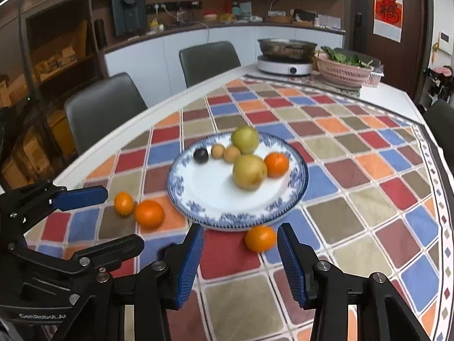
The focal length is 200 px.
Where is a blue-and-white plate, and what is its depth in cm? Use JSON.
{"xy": [204, 192], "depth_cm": 28.9}
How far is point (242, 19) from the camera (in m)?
1.66
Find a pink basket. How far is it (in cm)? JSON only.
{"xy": [341, 74], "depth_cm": 58.0}
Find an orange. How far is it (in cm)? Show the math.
Pixel: (259, 238)
Edges: (254, 226), (266, 250)
Size in pixels = √((266 − 254)² + (250 − 226)²) = 27 px
Physical size ≈ 3.0 cm
Distance from the camera = focal length × physical size / size in pixels = 200 × 3.0 / 27 = 22.2 cm
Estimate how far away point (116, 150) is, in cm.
40.2
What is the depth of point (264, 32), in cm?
162.9
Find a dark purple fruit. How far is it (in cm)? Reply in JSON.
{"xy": [201, 155], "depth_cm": 32.8}
